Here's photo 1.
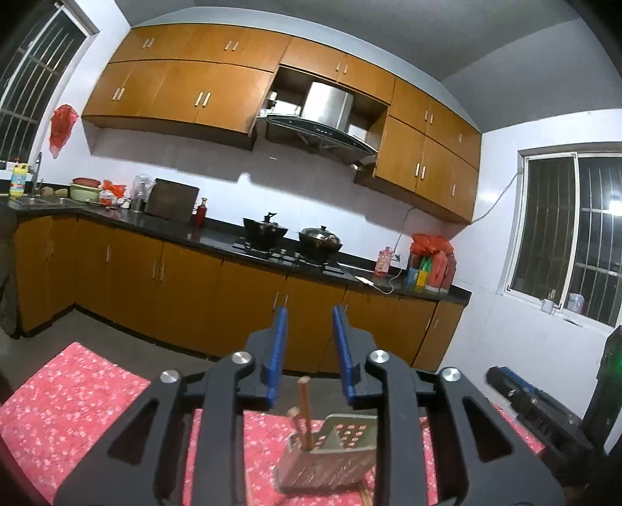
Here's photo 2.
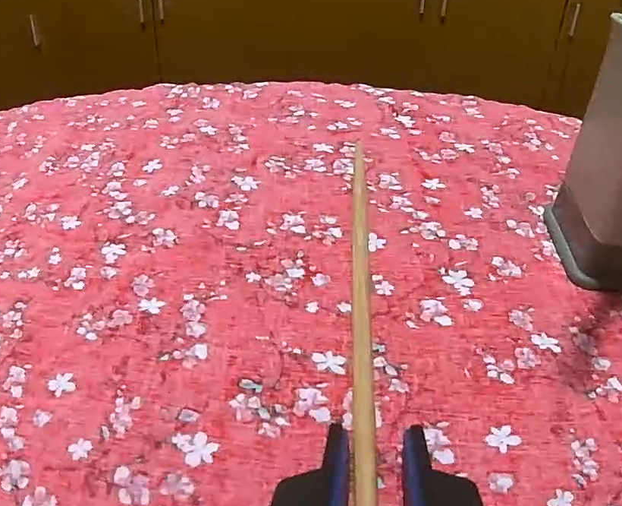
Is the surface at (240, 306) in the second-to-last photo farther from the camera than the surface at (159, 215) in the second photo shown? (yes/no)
Yes

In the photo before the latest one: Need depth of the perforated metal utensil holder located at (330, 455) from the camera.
About 0.21 m

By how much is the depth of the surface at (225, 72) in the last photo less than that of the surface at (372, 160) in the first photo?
0.37 m

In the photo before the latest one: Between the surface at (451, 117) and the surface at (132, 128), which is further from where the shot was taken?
The surface at (451, 117)

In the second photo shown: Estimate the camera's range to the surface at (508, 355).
About 0.15 m

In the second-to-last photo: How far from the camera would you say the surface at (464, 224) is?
About 1.97 m

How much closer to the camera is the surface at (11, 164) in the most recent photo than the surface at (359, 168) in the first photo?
1.66 m

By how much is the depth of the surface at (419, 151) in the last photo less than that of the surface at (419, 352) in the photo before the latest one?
1.44 m

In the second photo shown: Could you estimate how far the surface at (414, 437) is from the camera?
About 0.10 m

